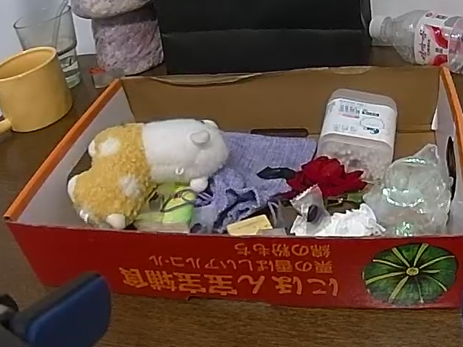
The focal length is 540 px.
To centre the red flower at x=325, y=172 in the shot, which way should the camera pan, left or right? right
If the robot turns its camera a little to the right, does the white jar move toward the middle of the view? yes
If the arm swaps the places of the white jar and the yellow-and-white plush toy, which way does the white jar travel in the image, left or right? left
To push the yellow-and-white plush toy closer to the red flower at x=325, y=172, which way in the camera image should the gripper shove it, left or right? right
